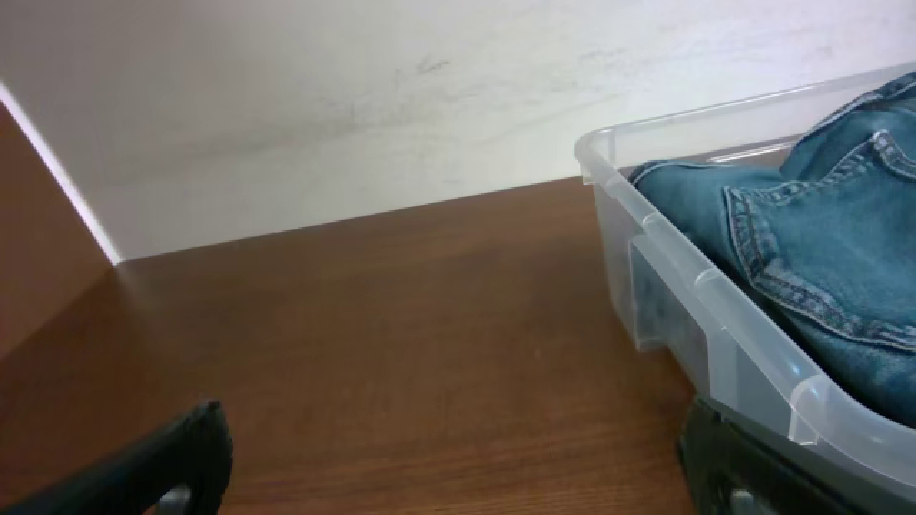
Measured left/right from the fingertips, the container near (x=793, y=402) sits 95 mm to the right.
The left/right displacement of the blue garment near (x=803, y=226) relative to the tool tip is 182 mm to the right.
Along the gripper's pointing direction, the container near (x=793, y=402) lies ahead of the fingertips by 28 mm.
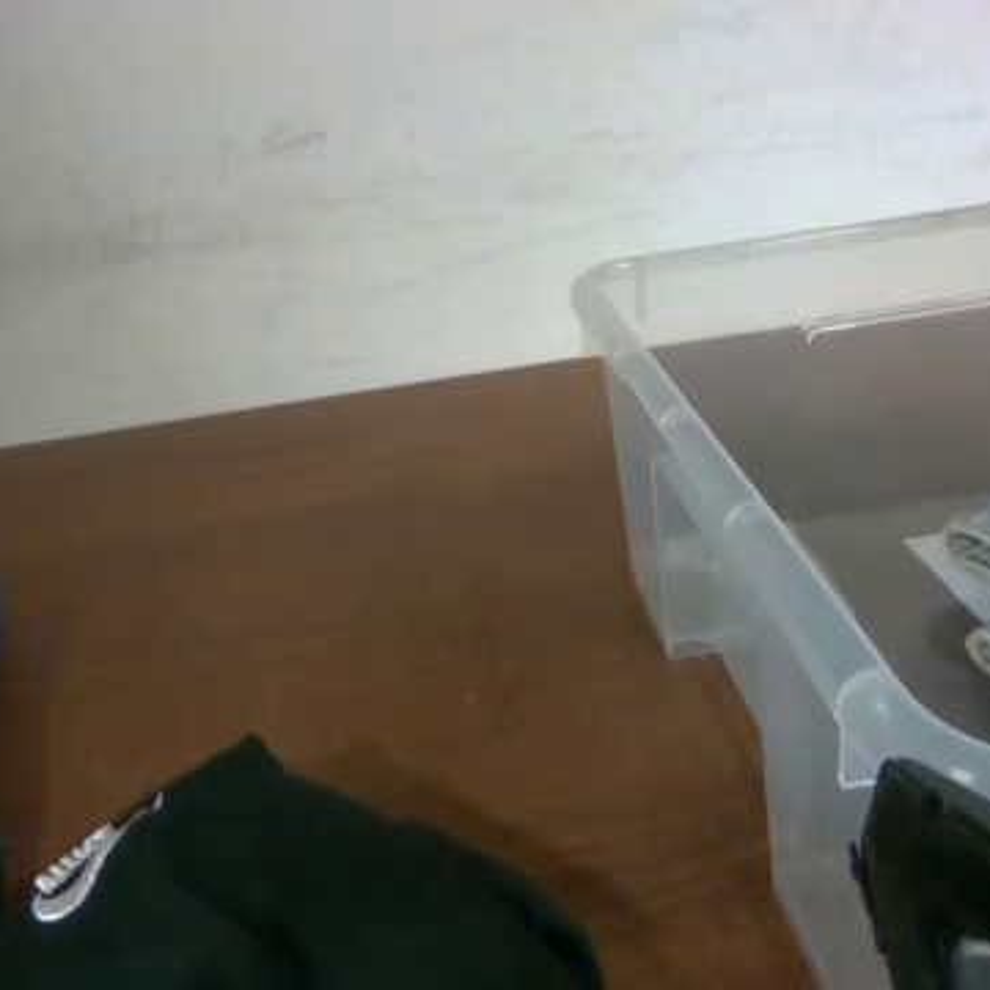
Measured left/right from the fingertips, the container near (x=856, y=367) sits 171 mm to the right.
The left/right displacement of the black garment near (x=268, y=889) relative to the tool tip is 46 mm to the left.
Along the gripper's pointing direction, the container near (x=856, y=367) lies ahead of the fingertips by 282 mm.
